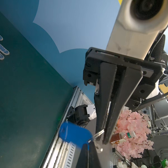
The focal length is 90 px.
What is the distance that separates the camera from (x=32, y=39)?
0.641 meters

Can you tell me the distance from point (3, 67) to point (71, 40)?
0.381 meters

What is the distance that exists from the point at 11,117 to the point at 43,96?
16.8cm

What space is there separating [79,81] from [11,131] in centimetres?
50.7

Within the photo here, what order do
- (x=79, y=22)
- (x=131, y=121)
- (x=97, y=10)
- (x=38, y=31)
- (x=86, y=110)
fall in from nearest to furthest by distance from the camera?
(x=86, y=110) → (x=97, y=10) → (x=79, y=22) → (x=38, y=31) → (x=131, y=121)

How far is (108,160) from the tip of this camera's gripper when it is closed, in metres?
0.710

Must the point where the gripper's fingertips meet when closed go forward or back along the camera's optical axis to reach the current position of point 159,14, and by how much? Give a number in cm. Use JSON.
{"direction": "back", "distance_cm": 2.0}

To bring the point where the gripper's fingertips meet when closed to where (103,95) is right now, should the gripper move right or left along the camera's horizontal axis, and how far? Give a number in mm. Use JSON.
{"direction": "right", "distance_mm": 20}

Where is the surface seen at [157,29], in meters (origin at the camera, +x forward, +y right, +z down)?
(0.075, 0.057, -0.038)

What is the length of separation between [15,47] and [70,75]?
0.350m

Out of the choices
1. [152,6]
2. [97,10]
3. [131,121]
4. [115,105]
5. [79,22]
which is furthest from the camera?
[131,121]

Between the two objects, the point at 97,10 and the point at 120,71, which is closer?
the point at 120,71

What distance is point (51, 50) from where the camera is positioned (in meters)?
0.661

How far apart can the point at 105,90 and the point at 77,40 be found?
0.567 m

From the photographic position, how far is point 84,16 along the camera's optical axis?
54.8cm

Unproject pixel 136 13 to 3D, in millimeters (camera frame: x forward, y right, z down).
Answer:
(76, 40, -50)

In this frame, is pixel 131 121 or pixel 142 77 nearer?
pixel 142 77

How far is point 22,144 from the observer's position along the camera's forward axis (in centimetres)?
32.2

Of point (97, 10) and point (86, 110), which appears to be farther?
point (97, 10)

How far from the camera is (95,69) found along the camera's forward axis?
137 mm

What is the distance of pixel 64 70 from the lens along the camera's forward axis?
717 millimetres

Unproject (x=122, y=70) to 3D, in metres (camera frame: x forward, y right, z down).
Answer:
(0.121, 0.049, -0.016)

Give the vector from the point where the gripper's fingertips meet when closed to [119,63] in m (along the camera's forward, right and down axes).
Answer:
(0.032, 0.043, -0.084)

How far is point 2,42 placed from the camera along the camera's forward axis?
471mm

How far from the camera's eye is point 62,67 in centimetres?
70.9

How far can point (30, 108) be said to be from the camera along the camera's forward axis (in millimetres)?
406
